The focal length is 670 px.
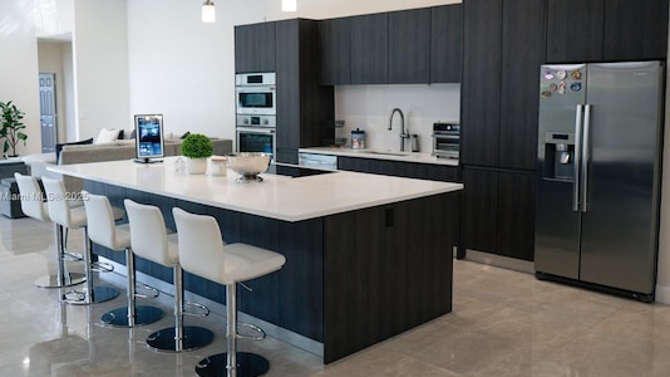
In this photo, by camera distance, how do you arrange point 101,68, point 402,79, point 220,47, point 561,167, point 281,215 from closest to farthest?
point 281,215
point 561,167
point 402,79
point 220,47
point 101,68

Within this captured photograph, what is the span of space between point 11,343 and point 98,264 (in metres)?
1.73

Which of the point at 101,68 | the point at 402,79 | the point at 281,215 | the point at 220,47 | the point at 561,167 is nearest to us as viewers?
the point at 281,215

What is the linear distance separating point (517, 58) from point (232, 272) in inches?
130

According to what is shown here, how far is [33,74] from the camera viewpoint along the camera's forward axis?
42.9 ft

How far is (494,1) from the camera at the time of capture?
5.70 meters

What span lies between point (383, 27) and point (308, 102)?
1.29 meters

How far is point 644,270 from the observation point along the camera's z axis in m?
4.86

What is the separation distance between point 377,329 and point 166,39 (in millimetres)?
8378

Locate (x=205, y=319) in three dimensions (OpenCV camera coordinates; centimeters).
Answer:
(-89, 90, 456)

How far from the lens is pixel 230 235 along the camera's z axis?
4.49 meters

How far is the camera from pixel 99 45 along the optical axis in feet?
39.4

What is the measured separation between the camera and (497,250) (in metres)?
5.85

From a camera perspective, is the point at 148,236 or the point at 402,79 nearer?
the point at 148,236

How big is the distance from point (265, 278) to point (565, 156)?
8.34 ft

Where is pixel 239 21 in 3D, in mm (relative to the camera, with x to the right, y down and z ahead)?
(-1348, -2333, 9412)

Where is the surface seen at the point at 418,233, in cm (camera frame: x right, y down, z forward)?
(54, 29, 429)

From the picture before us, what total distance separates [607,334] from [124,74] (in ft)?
33.7

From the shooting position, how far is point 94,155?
8156 mm

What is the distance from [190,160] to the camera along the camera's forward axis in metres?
4.93

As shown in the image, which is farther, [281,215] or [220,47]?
[220,47]

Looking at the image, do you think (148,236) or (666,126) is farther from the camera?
(666,126)

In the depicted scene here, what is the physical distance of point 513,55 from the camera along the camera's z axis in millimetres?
5597
